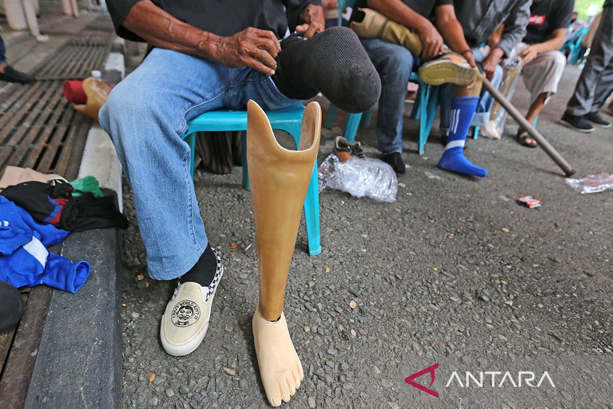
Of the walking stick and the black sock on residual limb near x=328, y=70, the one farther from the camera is the walking stick.
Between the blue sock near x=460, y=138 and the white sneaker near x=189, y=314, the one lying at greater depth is the blue sock.
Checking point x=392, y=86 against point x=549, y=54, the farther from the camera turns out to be point x=549, y=54.
